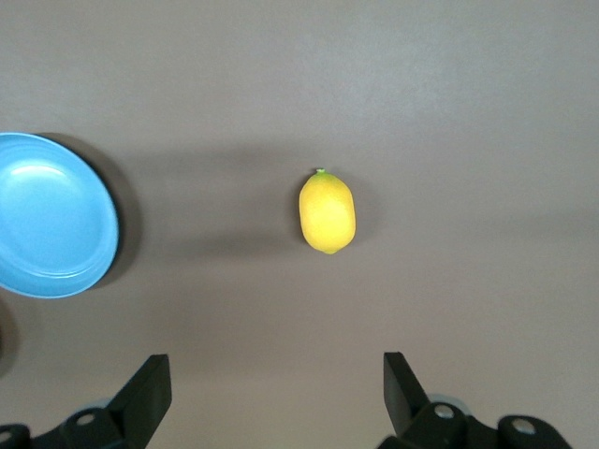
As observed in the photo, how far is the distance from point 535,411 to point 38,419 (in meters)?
0.71

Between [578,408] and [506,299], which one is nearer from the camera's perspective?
[506,299]

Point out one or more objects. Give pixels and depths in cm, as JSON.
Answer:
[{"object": "blue plate", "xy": [52, 214], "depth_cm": 42.3}, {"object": "lemon", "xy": [326, 210], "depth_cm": 36.5}]

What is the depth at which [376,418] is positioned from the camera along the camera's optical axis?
510 millimetres

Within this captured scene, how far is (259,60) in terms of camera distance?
0.38 m

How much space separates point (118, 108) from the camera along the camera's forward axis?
15.51 inches

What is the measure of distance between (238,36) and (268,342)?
0.36 m

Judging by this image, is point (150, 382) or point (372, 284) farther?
point (372, 284)

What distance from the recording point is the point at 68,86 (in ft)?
1.27

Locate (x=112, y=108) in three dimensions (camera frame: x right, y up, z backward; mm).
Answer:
(-207, 129, -394)

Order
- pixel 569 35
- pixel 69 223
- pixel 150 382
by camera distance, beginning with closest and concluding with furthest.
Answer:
pixel 150 382 < pixel 569 35 < pixel 69 223

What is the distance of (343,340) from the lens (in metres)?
0.47

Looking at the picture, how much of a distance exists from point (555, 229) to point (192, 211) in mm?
428

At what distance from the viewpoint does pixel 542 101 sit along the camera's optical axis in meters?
0.38

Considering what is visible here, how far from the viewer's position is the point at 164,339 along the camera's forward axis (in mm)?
480

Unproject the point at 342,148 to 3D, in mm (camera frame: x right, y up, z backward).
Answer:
(45, 86, -401)

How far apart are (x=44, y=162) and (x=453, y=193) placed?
46.4 centimetres

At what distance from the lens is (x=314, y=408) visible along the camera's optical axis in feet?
1.66
